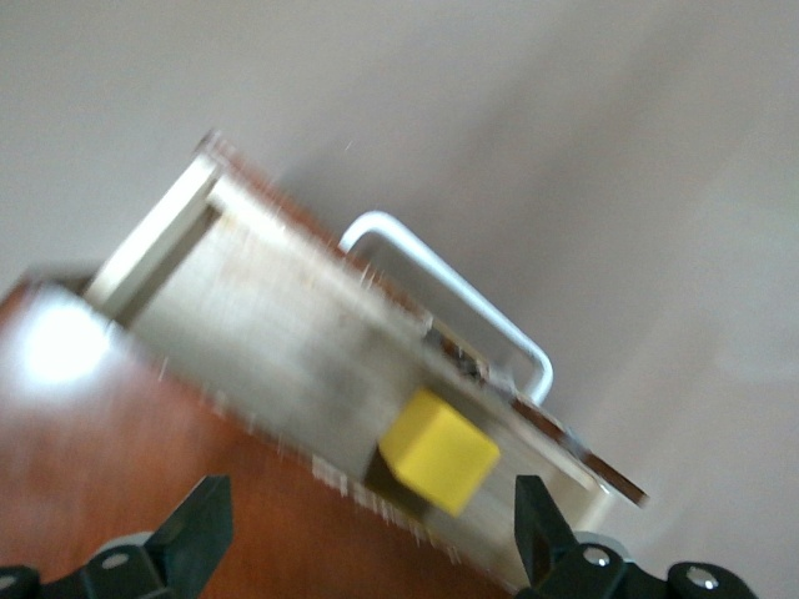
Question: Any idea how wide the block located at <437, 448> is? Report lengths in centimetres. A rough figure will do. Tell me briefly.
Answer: Around 6 centimetres, I'd say.

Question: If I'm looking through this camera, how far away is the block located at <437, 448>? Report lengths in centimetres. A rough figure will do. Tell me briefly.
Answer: It's 28 centimetres away.

